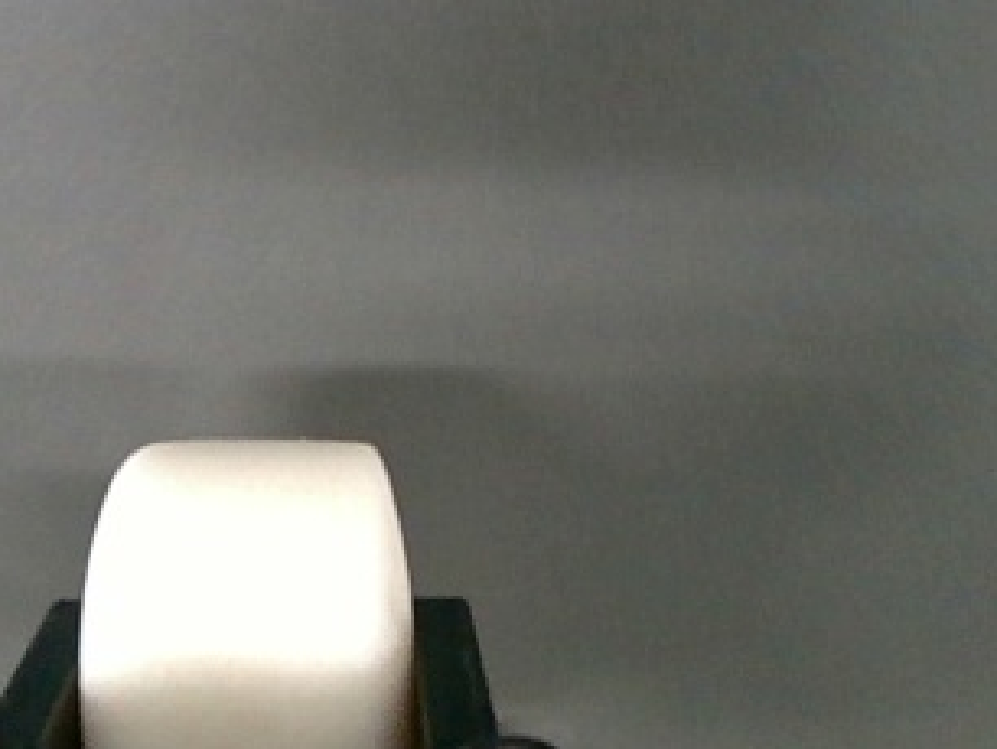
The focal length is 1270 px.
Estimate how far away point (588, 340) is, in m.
0.20
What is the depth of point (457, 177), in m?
0.19
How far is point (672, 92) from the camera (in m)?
0.18
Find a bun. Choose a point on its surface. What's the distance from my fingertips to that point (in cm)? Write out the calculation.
Where the fingertips would meet: at (263, 725), depth: about 16.4 cm
Bun: at (242, 692), depth: about 13.2 cm
Ahead = object depth - fingertip depth = 13.2 - 16.4 = -3.2 cm
Right of the fingertips: about 0.0 cm
Down from the fingertips: about -1.6 cm
Straight-line distance = sqrt(ahead^2 + right^2 + down^2) = sqrt((-3.2)^2 + 0.0^2 + (-1.6)^2) = 3.6 cm
